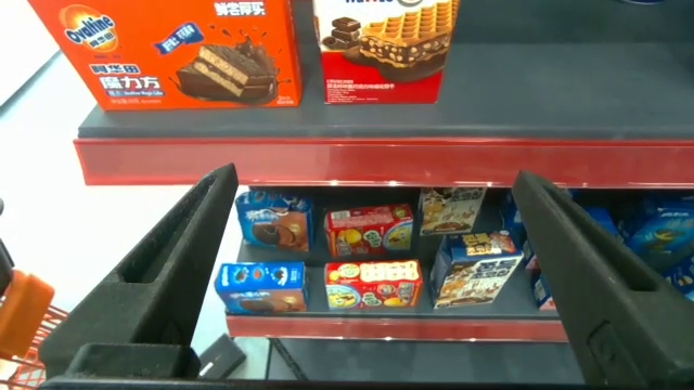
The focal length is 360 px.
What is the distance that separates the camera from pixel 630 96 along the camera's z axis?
313 millimetres

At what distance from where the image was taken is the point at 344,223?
22.47 inches

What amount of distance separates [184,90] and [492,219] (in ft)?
1.789

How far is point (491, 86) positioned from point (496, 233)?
251mm

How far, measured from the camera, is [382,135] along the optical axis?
28.4 cm

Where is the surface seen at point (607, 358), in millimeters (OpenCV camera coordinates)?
(59, 36, 80)

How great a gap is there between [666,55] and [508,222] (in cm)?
32.5

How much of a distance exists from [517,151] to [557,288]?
20.5 centimetres

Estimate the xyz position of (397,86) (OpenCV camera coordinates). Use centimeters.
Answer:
(4.2, -8.8, 28.5)

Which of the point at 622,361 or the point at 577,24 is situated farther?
the point at 577,24

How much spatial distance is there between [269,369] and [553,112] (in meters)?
0.795

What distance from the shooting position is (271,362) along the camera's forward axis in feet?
2.755

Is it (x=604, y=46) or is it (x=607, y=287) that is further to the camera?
(x=604, y=46)

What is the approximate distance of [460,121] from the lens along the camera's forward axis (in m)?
0.286

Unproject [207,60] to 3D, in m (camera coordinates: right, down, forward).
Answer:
(-0.100, -0.101, 0.265)

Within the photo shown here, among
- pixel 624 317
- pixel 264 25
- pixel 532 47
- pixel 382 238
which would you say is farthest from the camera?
pixel 382 238

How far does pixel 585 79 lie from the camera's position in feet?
1.078

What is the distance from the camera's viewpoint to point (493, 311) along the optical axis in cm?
56.0

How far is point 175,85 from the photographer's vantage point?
0.927 ft

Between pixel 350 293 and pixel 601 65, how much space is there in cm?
41.9

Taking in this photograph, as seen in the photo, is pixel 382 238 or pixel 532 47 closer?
pixel 532 47

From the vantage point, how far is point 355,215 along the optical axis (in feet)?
1.891

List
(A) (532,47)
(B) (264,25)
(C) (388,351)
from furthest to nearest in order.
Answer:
(C) (388,351) > (A) (532,47) > (B) (264,25)
